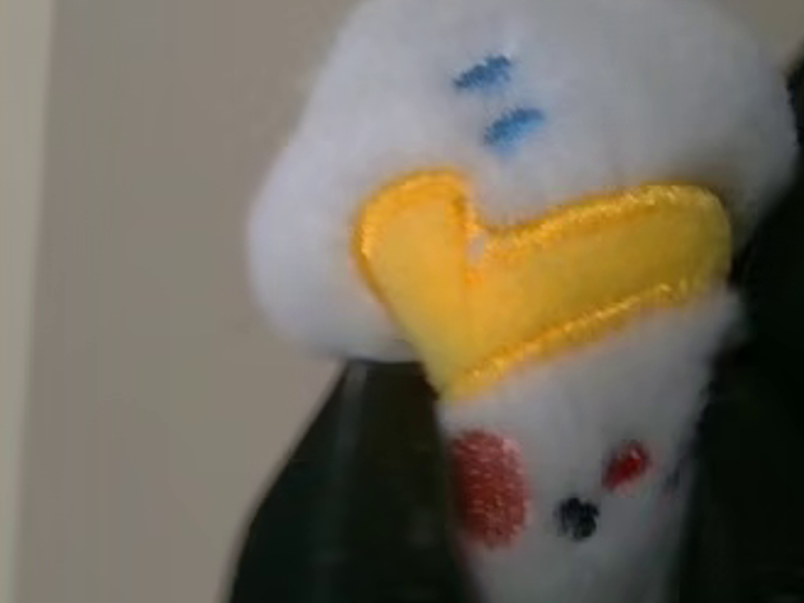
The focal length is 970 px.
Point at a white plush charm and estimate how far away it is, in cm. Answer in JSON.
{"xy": [538, 147], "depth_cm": 7.3}
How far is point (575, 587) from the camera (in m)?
0.07
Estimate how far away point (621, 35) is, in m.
0.08
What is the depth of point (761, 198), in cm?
8.5
